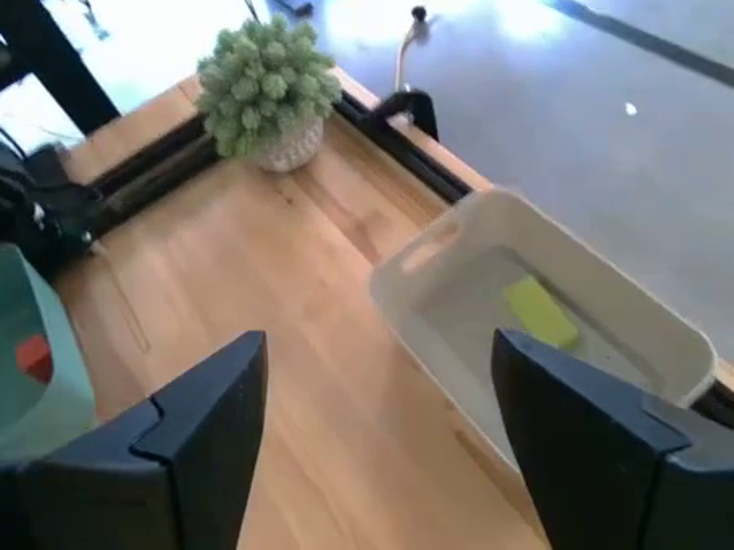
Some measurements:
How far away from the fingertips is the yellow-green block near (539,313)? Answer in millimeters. 335
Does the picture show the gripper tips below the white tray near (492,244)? yes
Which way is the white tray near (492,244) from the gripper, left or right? right
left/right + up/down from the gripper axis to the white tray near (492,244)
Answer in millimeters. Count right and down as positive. 122, 89
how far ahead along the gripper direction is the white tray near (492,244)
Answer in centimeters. 32.9
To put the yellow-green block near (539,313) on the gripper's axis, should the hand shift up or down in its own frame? down
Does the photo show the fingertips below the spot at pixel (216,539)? no
